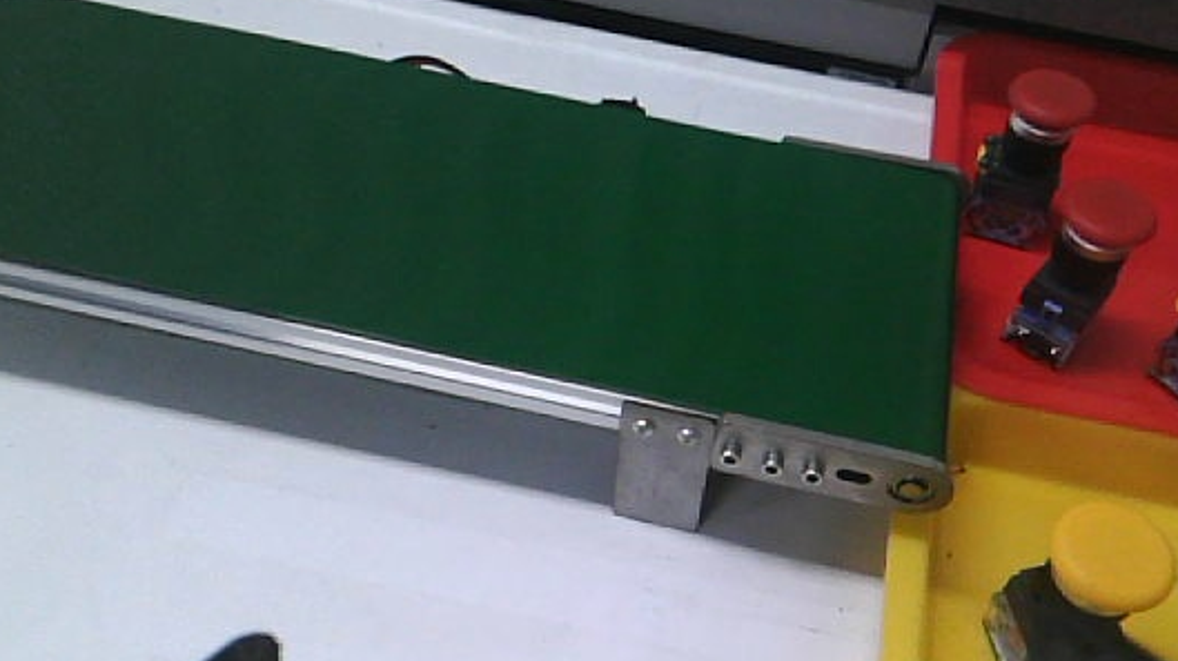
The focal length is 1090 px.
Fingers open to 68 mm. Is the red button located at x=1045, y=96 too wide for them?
No.
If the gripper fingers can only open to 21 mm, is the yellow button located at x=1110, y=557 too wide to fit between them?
Yes.
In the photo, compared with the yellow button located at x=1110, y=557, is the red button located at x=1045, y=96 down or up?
up
